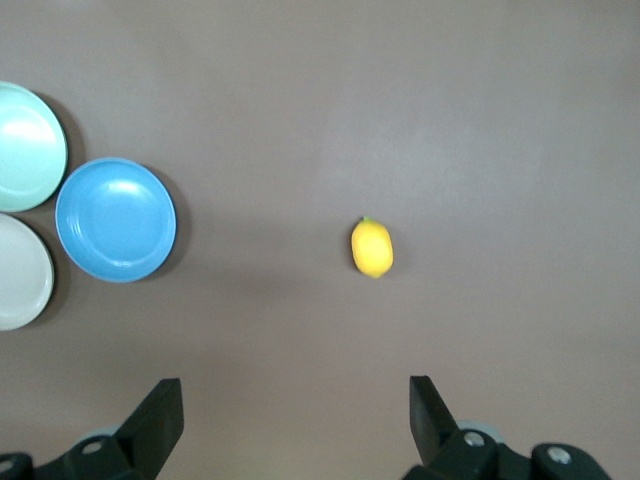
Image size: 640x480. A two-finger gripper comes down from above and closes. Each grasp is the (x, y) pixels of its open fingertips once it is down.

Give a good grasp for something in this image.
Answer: [[346, 252], [396, 242]]

